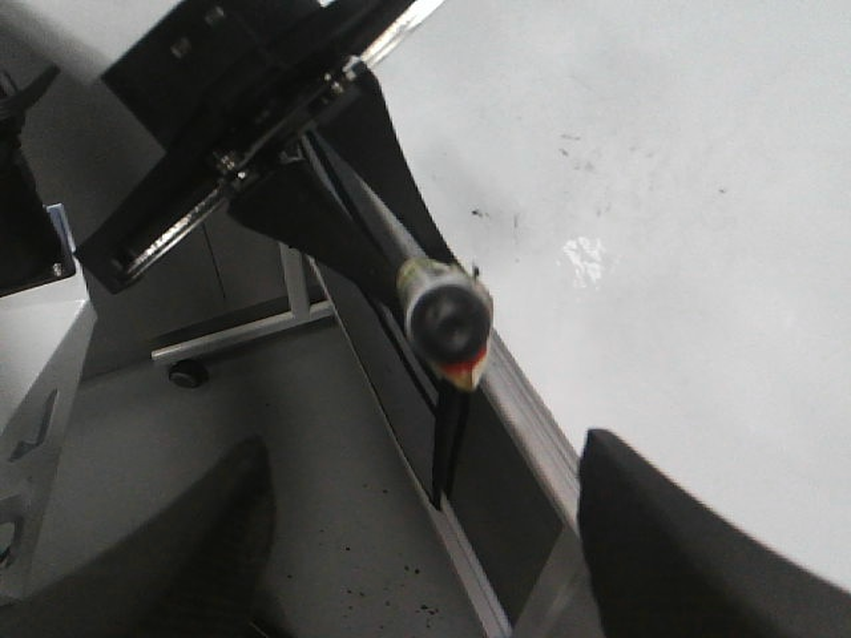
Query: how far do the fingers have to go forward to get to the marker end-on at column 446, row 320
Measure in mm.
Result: 50 mm along the approach axis.
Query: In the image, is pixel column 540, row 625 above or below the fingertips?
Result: Pixel column 540, row 625 appears below the fingertips in the image.
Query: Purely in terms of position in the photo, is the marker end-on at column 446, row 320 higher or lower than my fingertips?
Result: In the photo, the marker end-on at column 446, row 320 appears higher than the fingertips.
